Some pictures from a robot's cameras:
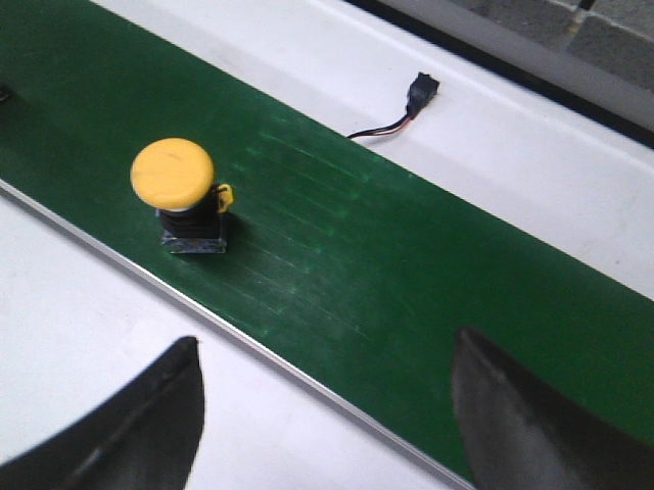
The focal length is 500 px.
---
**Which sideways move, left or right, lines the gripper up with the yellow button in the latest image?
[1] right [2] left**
2

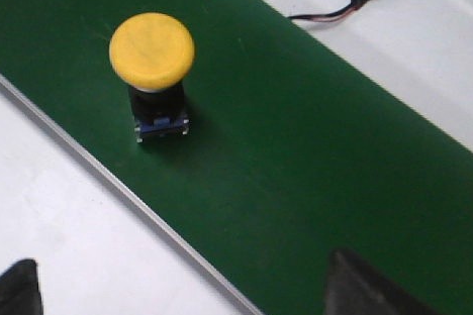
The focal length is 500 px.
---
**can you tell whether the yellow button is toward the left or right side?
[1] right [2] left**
2

